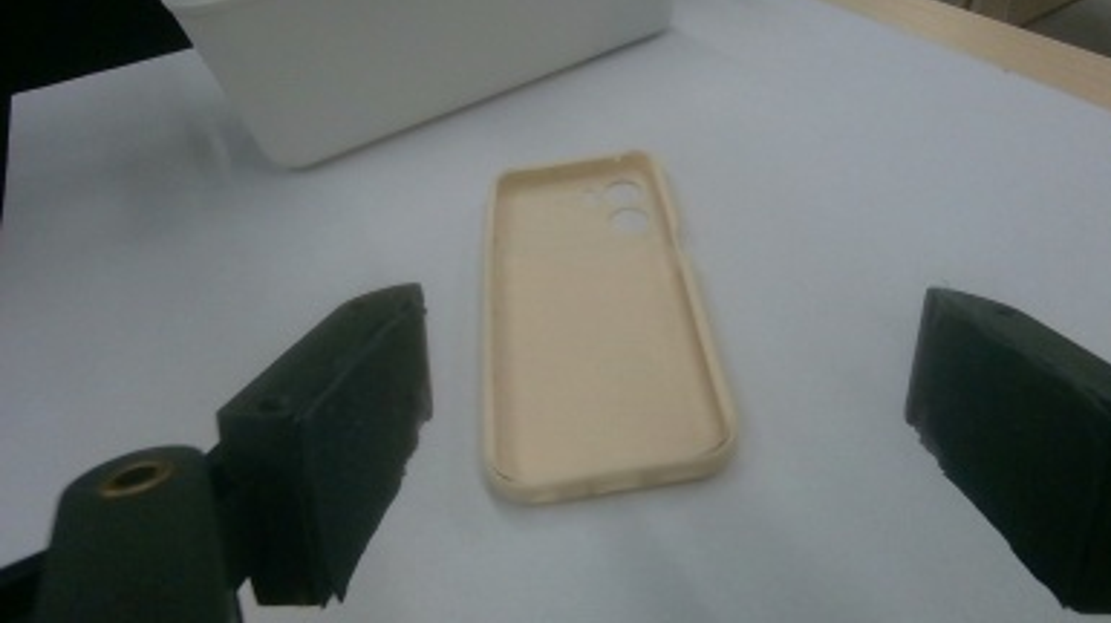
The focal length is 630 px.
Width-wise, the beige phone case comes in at 8.4cm.
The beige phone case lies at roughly 24.2cm from the camera.
